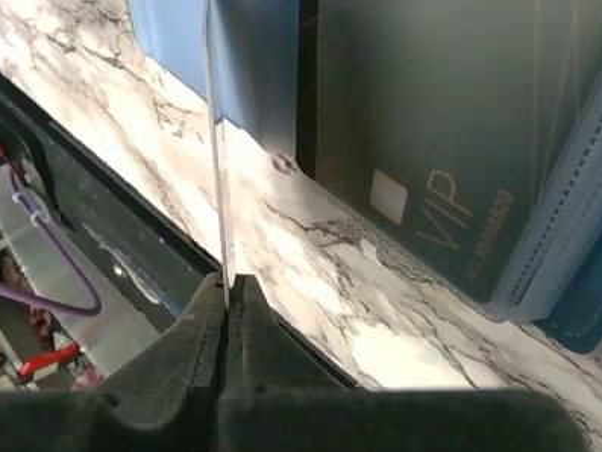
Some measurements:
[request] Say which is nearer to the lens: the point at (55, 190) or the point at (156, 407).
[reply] point at (156, 407)
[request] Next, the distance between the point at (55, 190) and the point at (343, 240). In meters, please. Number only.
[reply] 0.315
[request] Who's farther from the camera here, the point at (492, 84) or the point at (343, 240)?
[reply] point at (343, 240)
